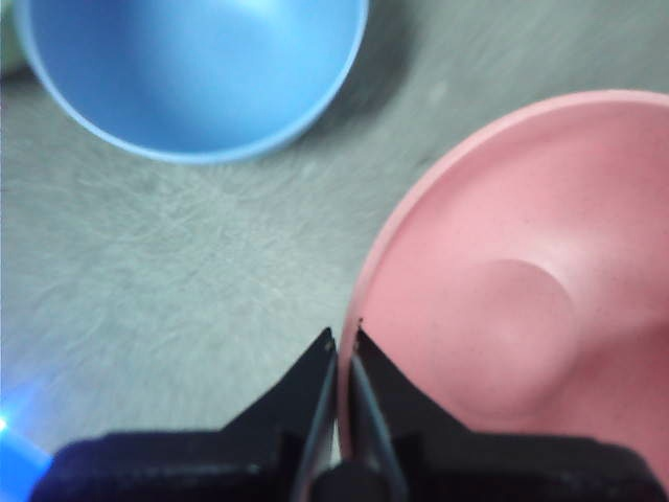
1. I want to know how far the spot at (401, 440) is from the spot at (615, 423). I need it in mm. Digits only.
131
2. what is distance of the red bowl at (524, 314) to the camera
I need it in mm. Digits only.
179
